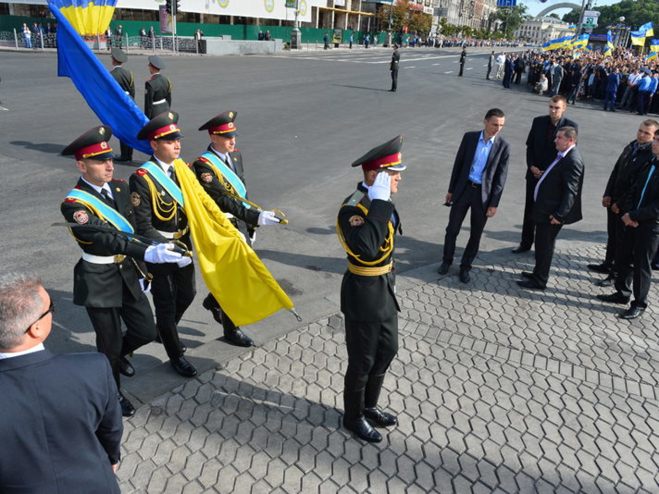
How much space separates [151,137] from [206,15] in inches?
2269

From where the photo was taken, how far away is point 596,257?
24.4 feet

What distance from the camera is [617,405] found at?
4.31 metres

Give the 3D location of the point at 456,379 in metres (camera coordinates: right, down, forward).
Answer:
(1.19, 1.24, 4.53)

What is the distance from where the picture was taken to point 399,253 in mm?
7309

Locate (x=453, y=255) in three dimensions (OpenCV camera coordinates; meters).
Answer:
(1.72, 0.11, 6.75)

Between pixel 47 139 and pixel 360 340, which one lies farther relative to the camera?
pixel 47 139

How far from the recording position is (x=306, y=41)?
6128cm

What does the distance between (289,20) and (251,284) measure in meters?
67.3

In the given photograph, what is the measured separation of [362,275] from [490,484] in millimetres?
1755

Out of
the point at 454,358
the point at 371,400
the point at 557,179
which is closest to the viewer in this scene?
the point at 371,400

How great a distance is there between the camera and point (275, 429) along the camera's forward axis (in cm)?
382

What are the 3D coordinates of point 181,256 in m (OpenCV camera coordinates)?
(-1.08, 0.07, 3.56)

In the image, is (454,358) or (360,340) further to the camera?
(454,358)

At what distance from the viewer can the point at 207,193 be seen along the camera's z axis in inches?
177

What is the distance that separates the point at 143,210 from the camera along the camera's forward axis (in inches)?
154

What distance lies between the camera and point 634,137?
682 inches

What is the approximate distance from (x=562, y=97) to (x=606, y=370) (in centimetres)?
387

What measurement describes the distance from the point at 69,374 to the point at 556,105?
669 centimetres

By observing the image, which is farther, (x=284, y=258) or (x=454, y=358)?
(x=284, y=258)

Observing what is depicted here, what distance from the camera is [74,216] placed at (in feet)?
11.3

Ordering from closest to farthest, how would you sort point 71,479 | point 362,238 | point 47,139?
1. point 71,479
2. point 362,238
3. point 47,139

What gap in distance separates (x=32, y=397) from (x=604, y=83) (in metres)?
31.4
